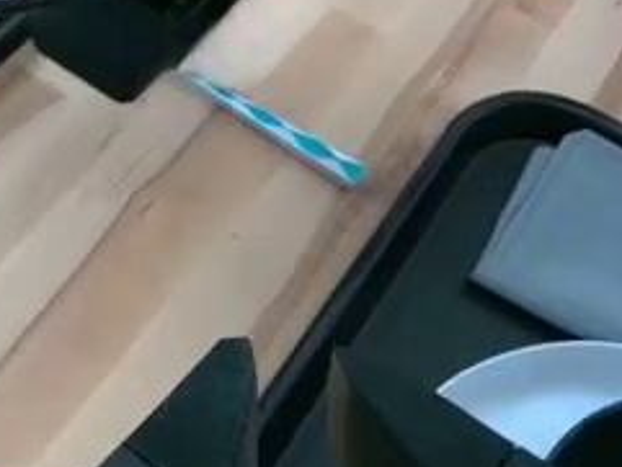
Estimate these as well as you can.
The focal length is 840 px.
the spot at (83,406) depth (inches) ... 16.1
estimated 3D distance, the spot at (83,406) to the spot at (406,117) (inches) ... 10.5
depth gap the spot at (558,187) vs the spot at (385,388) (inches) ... 16.4
